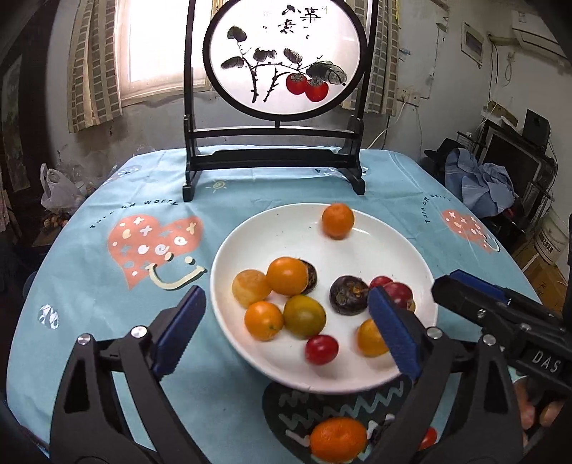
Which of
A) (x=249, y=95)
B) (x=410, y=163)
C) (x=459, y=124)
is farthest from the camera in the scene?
(x=459, y=124)

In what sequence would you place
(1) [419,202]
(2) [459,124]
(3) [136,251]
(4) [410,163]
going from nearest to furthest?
(3) [136,251] < (1) [419,202] < (4) [410,163] < (2) [459,124]

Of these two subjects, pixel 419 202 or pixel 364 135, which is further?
pixel 364 135

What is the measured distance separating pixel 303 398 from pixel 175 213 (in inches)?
12.35

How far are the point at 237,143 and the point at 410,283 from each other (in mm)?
994

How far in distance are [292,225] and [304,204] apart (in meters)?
0.04

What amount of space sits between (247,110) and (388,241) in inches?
13.43

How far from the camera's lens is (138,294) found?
0.676ft

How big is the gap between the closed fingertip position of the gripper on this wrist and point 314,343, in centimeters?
7.6

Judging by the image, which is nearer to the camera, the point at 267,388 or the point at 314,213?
the point at 267,388

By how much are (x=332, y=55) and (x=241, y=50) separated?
16.7 cm

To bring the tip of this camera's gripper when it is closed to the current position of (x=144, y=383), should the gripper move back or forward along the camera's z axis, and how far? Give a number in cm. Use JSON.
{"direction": "back", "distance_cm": 8.7}

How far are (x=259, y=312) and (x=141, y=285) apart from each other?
157 mm

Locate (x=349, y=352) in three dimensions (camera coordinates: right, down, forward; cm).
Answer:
(6.1, 12.1, 18.0)

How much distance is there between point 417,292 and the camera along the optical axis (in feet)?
0.74

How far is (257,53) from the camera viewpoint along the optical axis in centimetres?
30.7

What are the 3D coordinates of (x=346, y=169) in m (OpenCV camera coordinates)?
(0.140, -0.130, 0.481)

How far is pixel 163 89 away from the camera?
0.78 meters

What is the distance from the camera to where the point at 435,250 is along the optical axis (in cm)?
29.6

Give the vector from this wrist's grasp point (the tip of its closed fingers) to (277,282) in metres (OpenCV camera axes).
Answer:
(-0.007, 0.017, 0.065)

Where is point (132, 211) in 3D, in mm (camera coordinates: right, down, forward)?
(-264, -25, 312)

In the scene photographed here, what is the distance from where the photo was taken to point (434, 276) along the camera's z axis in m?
0.26

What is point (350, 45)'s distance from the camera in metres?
0.28

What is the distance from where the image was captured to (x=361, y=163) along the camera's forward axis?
56.7 centimetres

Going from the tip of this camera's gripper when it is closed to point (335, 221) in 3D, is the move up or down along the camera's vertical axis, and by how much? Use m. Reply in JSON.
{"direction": "up", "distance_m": 0.041}

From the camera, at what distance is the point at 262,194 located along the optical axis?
388 mm

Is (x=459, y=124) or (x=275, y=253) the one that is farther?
(x=459, y=124)
